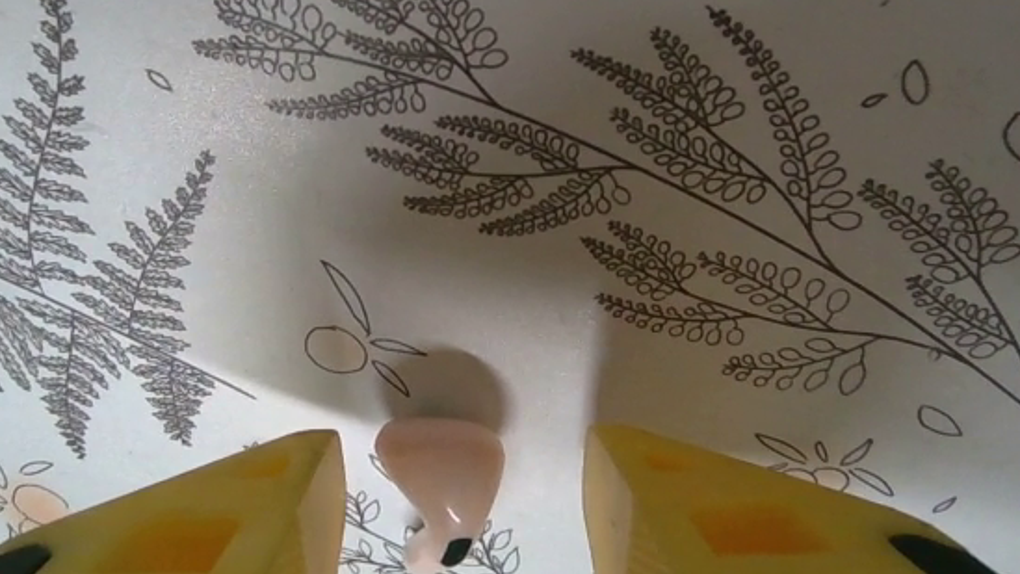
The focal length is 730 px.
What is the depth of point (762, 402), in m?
0.090
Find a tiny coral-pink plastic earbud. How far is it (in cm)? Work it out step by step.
Location: (435, 467)
Edge pixels: (429, 419), (468, 549)
Size in the image = sqrt((468 - 429)^2 + (549 - 419)^2) = 136 px
Physical size ≈ 1.7 cm
Distance from the camera = focal length * physical size / size in the image = 730 * 1.7 / 136 = 9.1 cm
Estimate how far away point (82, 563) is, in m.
0.061
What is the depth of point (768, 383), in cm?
8.9
